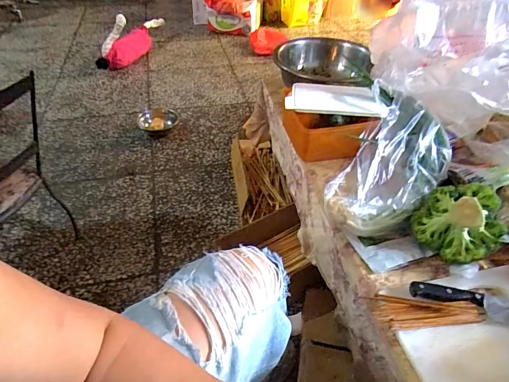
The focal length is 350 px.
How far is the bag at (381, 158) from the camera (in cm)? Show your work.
Edges: (434, 117), (345, 232)
Real size ≈ 27.9 cm
Size in the image = √((434 - 345)² + (232 - 117)²) = 145 px
Distance = focal length · real size / size in the image = 350 · 27.9 / 145 = 67.3 cm
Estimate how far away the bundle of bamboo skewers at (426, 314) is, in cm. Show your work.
Edges: (368, 308), (485, 319)
Real size ≈ 17.1 cm
Size in the image = √((485 - 368)² + (319 - 308)²) = 118 px
Distance = focal length · real size / size in the image = 350 · 17.1 / 118 = 50.7 cm
